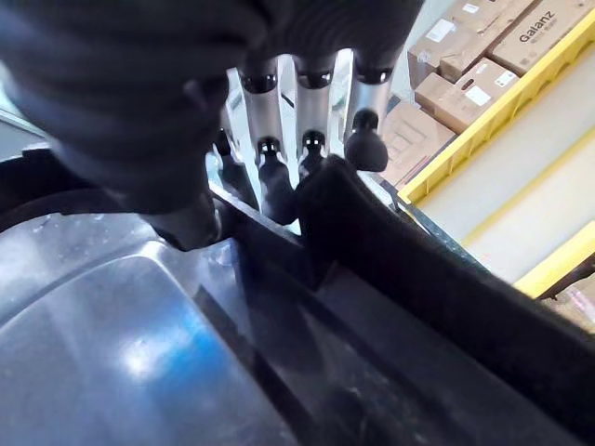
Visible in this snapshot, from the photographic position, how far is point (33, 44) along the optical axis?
0.045m

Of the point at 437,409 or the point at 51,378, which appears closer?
the point at 437,409

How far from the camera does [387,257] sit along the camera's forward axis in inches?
3.20

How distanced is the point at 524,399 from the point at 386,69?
109 millimetres

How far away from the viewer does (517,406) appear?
0.073 m

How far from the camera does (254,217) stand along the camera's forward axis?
11.3 centimetres

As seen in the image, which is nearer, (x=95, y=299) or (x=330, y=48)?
(x=330, y=48)

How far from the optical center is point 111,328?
159 mm

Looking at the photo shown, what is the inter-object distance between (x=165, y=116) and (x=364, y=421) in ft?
0.339

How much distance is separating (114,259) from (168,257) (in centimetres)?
4.4

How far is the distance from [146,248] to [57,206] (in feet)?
0.212

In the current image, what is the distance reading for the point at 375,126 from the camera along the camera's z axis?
0.124m

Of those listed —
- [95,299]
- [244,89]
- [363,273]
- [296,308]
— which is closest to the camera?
[363,273]

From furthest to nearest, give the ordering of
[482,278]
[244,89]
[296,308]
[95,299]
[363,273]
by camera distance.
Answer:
[95,299]
[244,89]
[296,308]
[363,273]
[482,278]

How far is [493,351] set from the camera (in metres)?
0.072

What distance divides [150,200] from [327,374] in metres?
0.081

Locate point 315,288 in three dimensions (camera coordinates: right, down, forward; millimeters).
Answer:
(12, 19, 106)

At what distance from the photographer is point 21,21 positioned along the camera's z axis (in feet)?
0.138

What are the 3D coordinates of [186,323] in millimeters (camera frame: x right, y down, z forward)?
(-47, 42, 142)

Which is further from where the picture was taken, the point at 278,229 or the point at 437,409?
the point at 278,229

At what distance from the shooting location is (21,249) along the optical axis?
0.189m

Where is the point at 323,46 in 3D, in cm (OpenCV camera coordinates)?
(1.0, -5.0, 7.7)

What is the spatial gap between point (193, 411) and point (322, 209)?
9.9 cm
